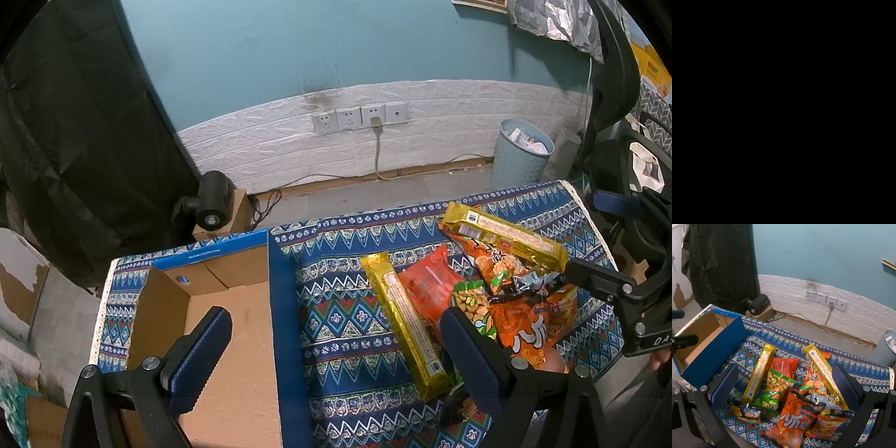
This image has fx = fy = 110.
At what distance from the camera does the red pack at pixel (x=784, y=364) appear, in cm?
roughly 34.0 cm

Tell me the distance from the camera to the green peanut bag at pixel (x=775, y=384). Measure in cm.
roughly 25.3 cm

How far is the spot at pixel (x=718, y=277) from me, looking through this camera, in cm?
roughly 63.2 cm

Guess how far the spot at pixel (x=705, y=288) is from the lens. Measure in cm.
roughly 63.4 cm

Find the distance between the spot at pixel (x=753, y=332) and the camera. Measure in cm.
roughly 47.3 cm

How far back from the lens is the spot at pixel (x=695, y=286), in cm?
roughly 63.3 cm

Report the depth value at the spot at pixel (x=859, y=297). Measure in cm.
roughly 62.6 cm

